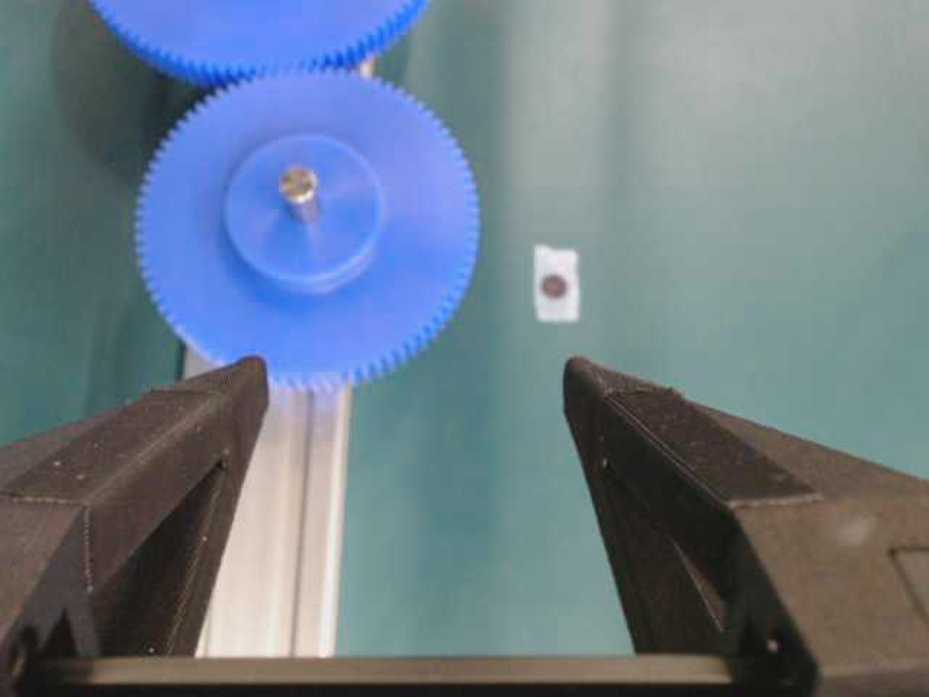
The length of the small white tag is what?
[1] 33 millimeters [2] 20 millimeters [3] 87 millimeters [4] 53 millimeters
Answer: 1
need width of the small white tag
Use mm.
Answer: 19 millimeters
ok so the small white tag and the small gear at (308, 218), which one is further away from the camera in this shot
[1] the small gear [2] the small white tag
Answer: 2
